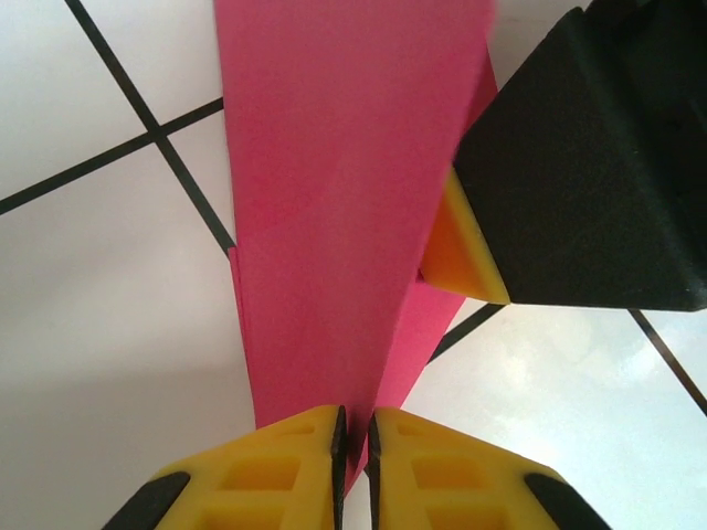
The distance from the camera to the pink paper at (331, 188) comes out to 131 millimeters.
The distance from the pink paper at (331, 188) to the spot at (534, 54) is 66 millimeters.
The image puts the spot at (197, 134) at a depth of 133 millimeters.
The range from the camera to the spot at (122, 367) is 115 millimeters.
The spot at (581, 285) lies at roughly 84 millimeters from the camera.
